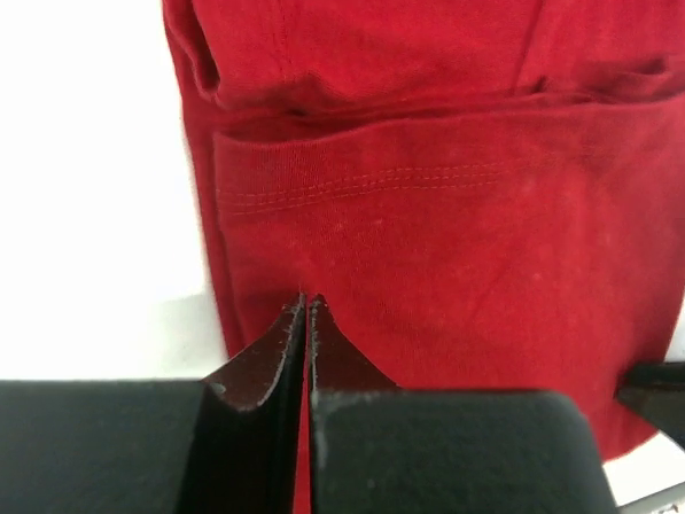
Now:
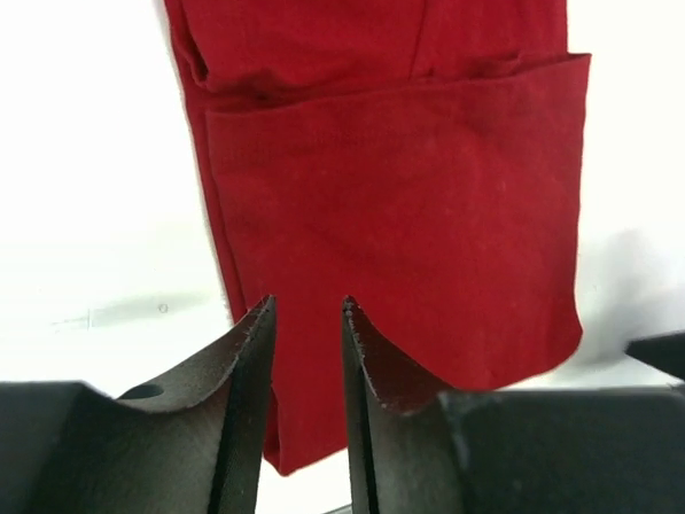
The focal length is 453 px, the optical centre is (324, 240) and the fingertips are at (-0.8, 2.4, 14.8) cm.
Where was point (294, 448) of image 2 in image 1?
out of view
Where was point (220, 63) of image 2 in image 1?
[239, 64]
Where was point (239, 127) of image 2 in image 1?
[262, 160]
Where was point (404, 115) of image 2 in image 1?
[503, 149]
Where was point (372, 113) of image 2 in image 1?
[458, 145]
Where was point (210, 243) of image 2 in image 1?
[214, 319]
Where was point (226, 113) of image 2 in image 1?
[244, 139]
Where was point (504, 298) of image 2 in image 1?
[585, 382]
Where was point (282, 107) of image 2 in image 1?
[329, 132]
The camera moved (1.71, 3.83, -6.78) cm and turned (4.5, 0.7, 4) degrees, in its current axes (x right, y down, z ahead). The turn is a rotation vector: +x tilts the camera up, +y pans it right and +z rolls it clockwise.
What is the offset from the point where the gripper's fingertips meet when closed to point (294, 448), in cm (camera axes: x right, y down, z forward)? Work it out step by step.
In image 1: out of view, so can't triangulate
Depth by eye ≈ 23.5 cm
Right of the camera ≈ -1.6 cm
Down from the camera ≈ 11.0 cm
Offset = (right, down, depth) - fingertips = (-1.6, 11.0, 23.5) - (-0.8, 2.4, 14.8) = (-0.8, 8.6, 8.7) cm
Between the fingers? no
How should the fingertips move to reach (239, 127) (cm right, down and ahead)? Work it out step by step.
In image 1: (262, 160)
Lens distortion: small
Without the rotation = (262, 160) rotated by (-4.5, -0.7, -4) degrees = (253, 201)
Shift in y = 201 - 127 = 74 px
Pixels from centre = 201 - 240 = -39 px
Depth = (focal length * move down - pixels from centre * move ahead) / shift = (453 * 3.83 - (-39) * (-6.78)) / 74 = (1734.99 - 264.42) / 74 = 1470.57 / 74 = 19.9 cm
Right of the camera = (x - centre x) * depth / focal length = (239 - 324) * 19.9 / 453 = -3.7 cm
Down from the camera = (y - centre y) * depth / focal length = (127 - 240) * 19.9 / 453 = -5.0 cm
Offset = (right, down, depth) - fingertips = (-3.7, -5.0, 19.9) - (-0.8, 2.4, 14.8) = (-2.9, -7.4, 5.1) cm
Between the fingers? no
